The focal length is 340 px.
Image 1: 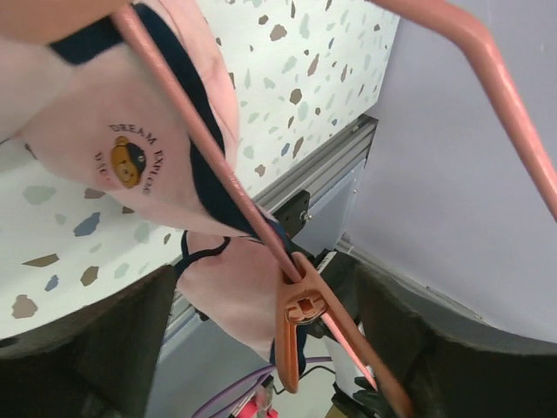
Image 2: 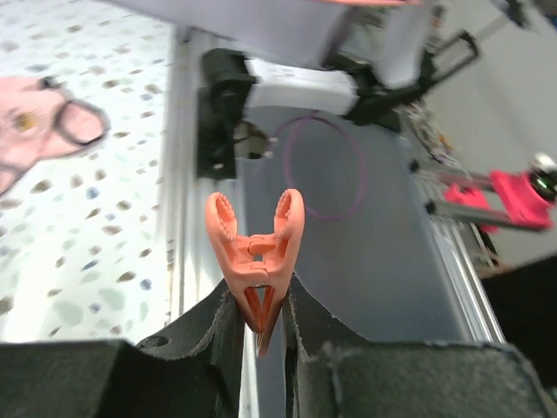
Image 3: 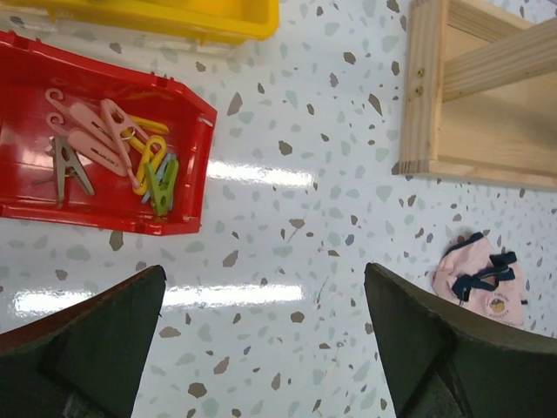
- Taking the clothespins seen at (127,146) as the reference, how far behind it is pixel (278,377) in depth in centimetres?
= 10.7
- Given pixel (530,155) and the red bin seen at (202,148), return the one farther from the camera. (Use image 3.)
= pixel (530,155)
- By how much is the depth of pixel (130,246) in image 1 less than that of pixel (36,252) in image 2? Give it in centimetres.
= 13.4
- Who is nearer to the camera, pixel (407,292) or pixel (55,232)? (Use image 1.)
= pixel (407,292)
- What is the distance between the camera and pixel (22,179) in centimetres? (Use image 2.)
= 41.9
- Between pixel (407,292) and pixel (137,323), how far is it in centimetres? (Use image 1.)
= 8.4
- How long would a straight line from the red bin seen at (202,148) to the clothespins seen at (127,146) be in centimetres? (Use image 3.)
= 6.5
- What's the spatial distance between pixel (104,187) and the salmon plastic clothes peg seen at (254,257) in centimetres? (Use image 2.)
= 42.7
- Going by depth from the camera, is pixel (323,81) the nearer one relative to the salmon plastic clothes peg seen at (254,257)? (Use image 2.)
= no
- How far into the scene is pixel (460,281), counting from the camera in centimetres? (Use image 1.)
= 62.7
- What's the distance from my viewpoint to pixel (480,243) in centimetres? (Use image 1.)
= 56.0
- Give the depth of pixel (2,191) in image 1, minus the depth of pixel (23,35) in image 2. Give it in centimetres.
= -37.3
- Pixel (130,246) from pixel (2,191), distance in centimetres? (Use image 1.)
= 9.8
